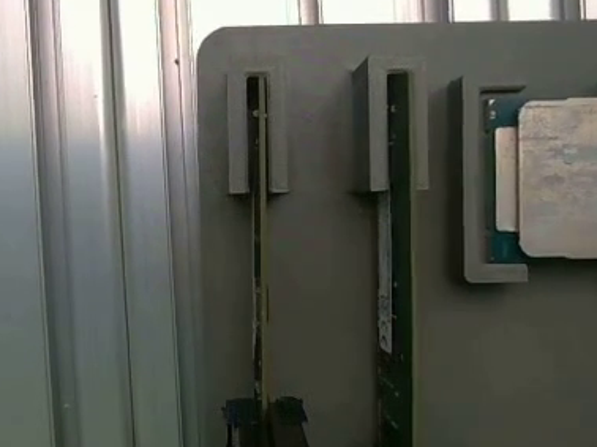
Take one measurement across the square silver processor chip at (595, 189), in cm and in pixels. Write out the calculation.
Actual size ≈ 4.3 cm
Edges: (595, 98), (595, 258)
Size in the image = 258 - 98 = 160 px
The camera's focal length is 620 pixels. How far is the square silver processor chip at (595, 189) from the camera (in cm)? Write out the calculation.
Distance from the camera = focal length · actual size / size in the image = 620 · 4.3 / 160 = 16.7 cm
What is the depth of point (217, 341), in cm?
18.5
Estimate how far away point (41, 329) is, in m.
0.192
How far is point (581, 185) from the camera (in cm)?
16.6
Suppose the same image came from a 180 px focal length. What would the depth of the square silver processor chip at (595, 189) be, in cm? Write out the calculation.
Distance from the camera = focal length · actual size / size in the image = 180 · 4.3 / 160 = 4.8 cm
